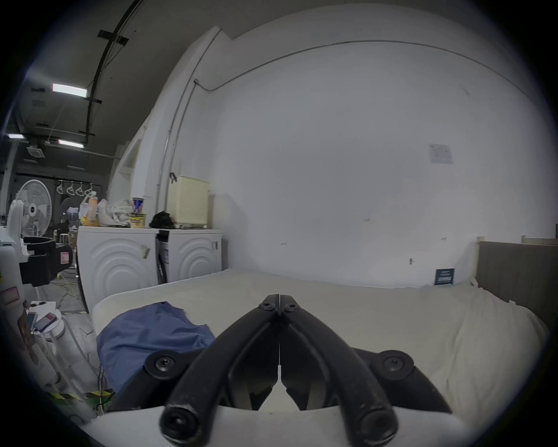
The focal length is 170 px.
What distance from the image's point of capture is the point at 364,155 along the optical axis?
1071 mm

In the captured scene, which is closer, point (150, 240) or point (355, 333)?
point (355, 333)

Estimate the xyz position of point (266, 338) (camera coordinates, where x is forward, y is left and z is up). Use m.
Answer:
(0.075, 0.007, -0.062)

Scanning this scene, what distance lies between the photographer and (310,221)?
1.25 meters

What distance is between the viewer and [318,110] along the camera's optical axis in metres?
1.24

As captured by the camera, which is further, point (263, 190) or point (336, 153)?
point (263, 190)

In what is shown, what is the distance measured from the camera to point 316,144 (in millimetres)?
1249

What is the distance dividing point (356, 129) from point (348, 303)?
1253mm

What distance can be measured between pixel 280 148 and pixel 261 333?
152.6cm

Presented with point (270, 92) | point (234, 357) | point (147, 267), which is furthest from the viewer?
point (270, 92)

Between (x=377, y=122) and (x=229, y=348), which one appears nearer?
(x=229, y=348)

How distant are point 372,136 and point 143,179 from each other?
8.034 feet

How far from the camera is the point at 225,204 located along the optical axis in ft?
5.50

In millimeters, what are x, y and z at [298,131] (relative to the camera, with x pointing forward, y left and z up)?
(1329, -172, 831)

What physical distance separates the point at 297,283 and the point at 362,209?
2.250 ft

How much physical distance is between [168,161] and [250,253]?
1.60 meters

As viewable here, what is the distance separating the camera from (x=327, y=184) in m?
1.20

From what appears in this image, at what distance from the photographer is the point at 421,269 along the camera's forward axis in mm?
838

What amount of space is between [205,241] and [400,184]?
62.76 inches

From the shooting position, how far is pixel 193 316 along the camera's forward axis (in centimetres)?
54.0

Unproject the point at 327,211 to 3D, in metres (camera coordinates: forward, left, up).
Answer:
(1.190, -0.362, 0.092)

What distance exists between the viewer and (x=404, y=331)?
403 mm

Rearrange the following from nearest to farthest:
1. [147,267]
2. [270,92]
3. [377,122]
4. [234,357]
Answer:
[234,357] → [147,267] → [377,122] → [270,92]
